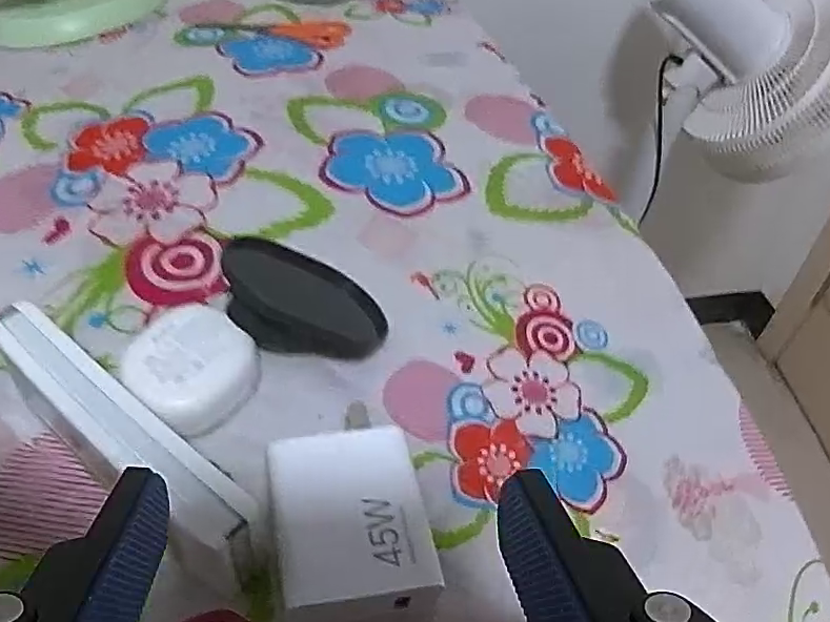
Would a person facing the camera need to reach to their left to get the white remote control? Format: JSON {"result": "no"}
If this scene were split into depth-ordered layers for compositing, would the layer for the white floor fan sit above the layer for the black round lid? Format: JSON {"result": "no"}
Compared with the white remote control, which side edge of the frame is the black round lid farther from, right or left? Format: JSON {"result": "left"}
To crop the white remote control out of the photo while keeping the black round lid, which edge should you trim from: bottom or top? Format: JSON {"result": "bottom"}
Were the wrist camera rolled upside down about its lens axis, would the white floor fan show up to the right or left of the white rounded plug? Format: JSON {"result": "left"}
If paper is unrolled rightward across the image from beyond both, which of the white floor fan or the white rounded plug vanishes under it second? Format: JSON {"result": "the white floor fan"}
